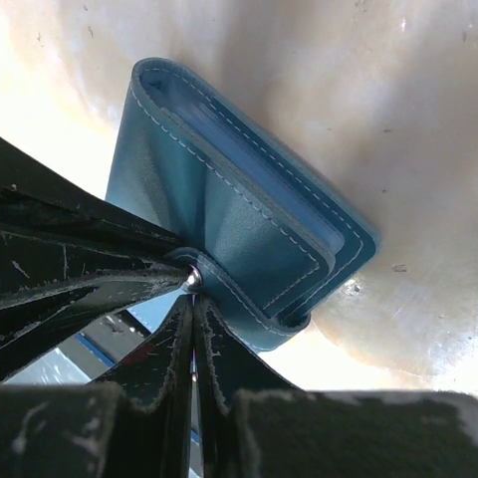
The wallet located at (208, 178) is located 4.9 cm from the end effector's fingertips.
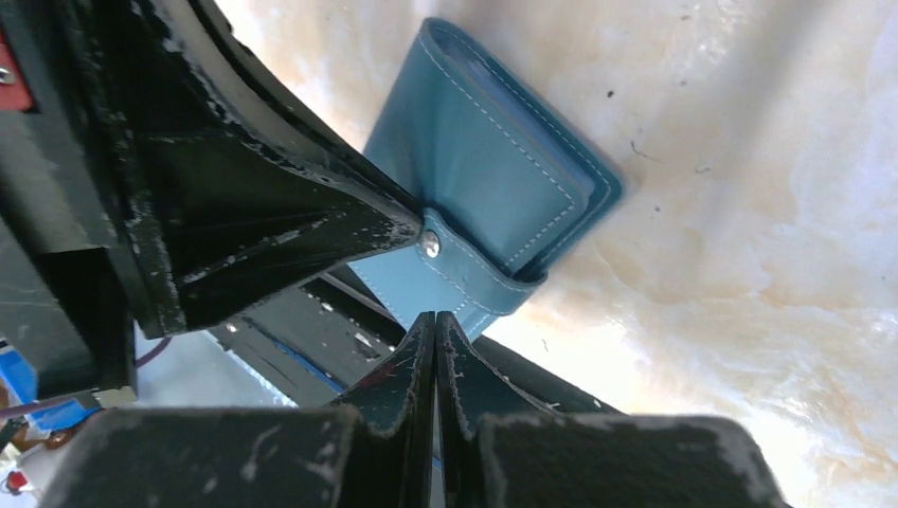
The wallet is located 4.9 cm from the end effector's fingertips.
